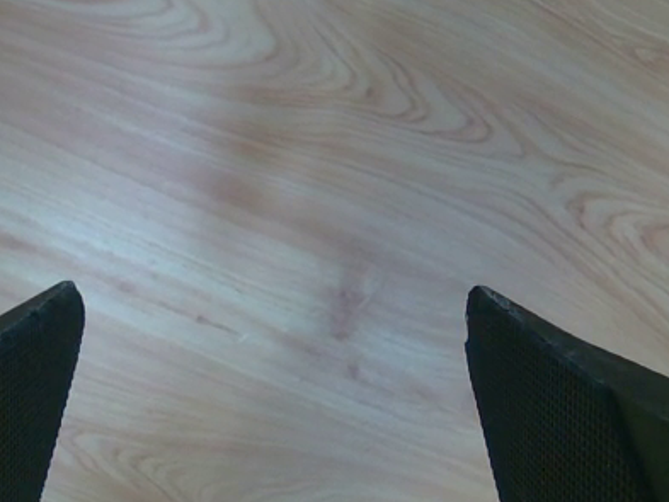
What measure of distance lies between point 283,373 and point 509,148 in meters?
0.146

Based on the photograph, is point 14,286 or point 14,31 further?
point 14,286

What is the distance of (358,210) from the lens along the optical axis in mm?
301

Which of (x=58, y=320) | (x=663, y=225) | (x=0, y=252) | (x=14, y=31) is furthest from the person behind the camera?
(x=663, y=225)

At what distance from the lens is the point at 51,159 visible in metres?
0.282

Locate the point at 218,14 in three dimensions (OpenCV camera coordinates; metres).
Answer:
(-0.049, -0.100, 0.273)

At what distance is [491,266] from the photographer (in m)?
0.313

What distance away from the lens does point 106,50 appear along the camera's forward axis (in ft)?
0.894

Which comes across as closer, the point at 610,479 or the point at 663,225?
the point at 610,479

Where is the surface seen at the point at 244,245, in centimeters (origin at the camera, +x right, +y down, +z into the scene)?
(-4.1, -0.2, 30.0)

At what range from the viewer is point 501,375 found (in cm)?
13.0

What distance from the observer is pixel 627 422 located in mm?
85

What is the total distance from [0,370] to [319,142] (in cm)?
20.6

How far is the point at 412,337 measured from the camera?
0.319 meters

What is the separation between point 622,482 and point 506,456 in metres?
0.042

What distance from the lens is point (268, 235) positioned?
300mm

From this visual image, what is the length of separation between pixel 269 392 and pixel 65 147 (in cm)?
14.8

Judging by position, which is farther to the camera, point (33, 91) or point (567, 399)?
point (33, 91)

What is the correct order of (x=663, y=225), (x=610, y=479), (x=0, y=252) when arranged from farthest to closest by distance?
(x=663, y=225) > (x=0, y=252) > (x=610, y=479)

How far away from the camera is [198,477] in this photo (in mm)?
329

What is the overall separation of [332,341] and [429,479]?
3.48 inches

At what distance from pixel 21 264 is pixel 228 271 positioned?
0.313 feet

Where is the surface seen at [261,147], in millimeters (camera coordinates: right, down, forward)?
(-32, -46, 289)
